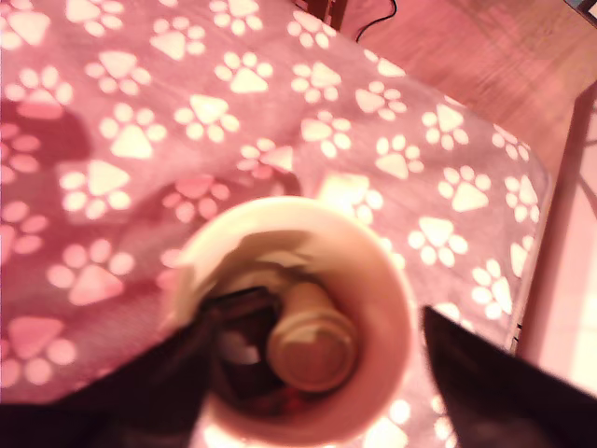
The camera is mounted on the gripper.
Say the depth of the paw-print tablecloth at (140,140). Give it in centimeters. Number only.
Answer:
22.6
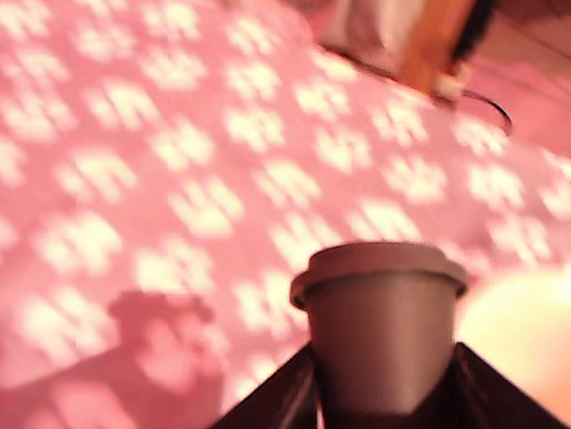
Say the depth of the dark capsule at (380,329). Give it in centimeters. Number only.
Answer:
11.0
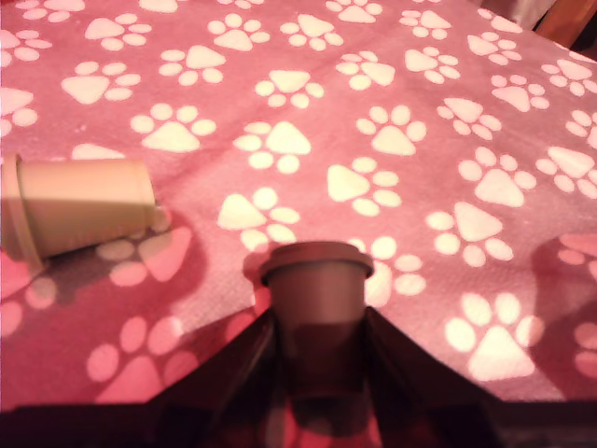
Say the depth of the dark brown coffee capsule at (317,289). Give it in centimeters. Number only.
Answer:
11.2
